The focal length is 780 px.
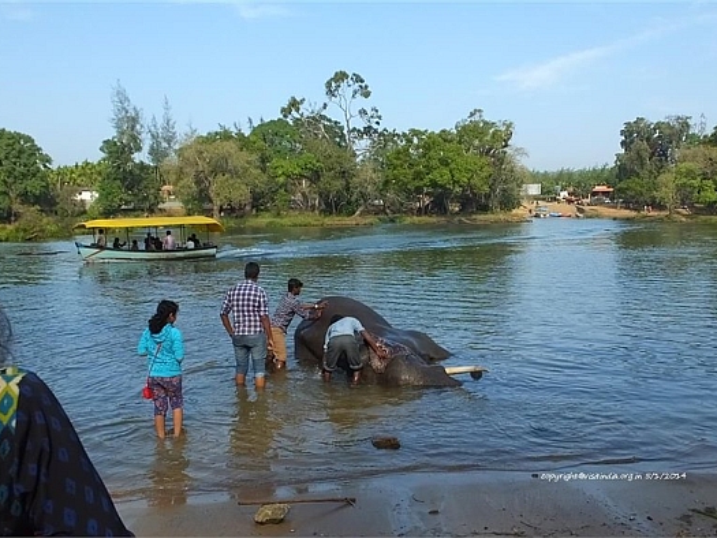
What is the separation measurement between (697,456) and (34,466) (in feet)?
25.3

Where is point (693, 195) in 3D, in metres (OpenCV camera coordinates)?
(30.06, -6.57, 69.91)

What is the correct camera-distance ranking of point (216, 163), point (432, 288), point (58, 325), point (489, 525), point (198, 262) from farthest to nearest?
point (216, 163), point (198, 262), point (432, 288), point (58, 325), point (489, 525)

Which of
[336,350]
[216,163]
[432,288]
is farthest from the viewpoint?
[216,163]

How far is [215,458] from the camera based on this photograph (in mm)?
8127

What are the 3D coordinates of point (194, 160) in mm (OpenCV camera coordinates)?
(-14388, -9537, 68856)

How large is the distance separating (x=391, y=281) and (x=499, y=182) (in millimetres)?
53186

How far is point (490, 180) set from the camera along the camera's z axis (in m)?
76.0

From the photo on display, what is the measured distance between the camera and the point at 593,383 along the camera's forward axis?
11477 mm

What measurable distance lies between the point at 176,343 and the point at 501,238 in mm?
44082

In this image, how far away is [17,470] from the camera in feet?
5.87

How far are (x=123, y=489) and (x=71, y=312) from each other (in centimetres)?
1475

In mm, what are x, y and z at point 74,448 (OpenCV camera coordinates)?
(-690, 436, 1907)

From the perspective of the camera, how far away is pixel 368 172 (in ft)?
245

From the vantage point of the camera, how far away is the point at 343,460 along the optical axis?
794 centimetres

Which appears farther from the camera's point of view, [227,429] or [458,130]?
[458,130]

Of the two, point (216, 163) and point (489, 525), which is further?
point (216, 163)

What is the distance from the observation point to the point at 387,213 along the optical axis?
7722cm

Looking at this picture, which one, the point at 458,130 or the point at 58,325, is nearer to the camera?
the point at 58,325

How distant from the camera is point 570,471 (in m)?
7.57

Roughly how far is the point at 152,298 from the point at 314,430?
50.3ft

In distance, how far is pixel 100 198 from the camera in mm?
72150

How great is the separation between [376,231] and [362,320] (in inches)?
1855
